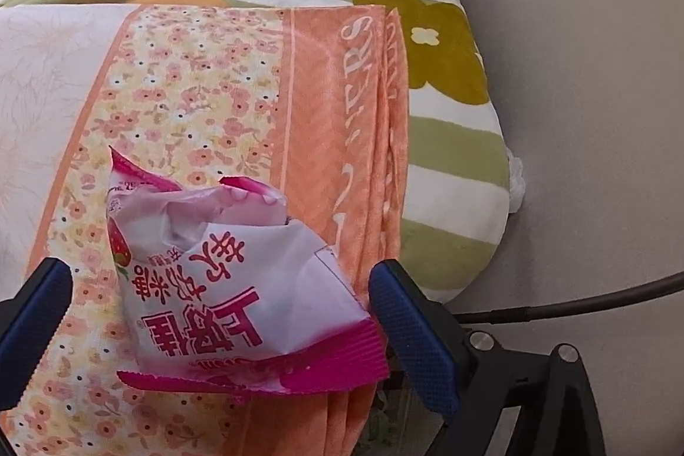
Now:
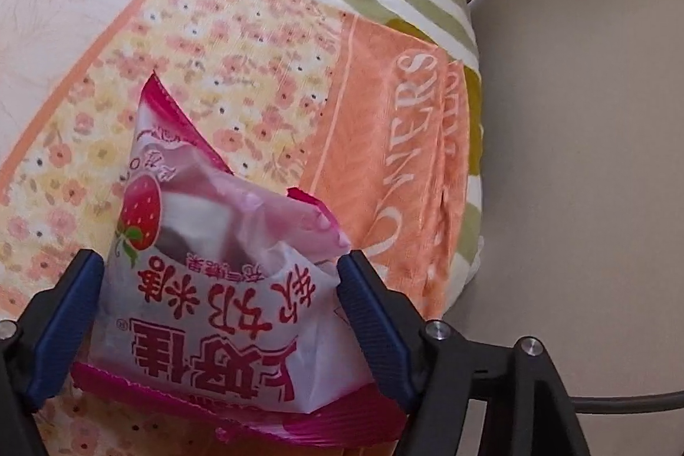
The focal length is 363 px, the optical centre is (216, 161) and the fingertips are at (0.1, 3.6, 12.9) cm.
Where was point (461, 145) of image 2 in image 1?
[401, 87]
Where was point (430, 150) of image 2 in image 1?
[371, 102]
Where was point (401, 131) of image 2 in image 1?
[353, 95]
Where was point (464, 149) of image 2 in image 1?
[403, 90]
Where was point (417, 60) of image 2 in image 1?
[356, 26]
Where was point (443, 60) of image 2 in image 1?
[378, 16]
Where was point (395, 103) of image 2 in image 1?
[345, 72]
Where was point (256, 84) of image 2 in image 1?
[213, 105]
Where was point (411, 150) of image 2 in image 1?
[358, 108]
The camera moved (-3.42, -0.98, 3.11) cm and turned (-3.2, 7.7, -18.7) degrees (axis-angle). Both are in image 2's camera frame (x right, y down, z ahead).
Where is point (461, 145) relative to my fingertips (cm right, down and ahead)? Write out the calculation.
Same point in image 1: (401, 87)
Lens distortion: too large to triangulate
Depth by eye: about 13.9 cm
Right of the camera: about 11.3 cm
Down from the camera: about -0.7 cm
From the fingertips = (right, down, depth) - fingertips = (11.3, -0.7, 13.9) - (0.1, 3.6, 12.9) = (11.2, -4.3, 1.0) cm
Between the fingers? no
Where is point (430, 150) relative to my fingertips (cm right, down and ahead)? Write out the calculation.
Same point in image 1: (371, 102)
Lens distortion: too large to triangulate
Depth by eye: about 14.0 cm
Right of the camera: about 9.4 cm
Down from the camera: about -0.5 cm
From the fingertips = (right, down, depth) - fingertips = (9.4, -0.5, 14.0) - (0.1, 3.6, 12.9) = (9.3, -4.1, 1.1) cm
Between the fingers? no
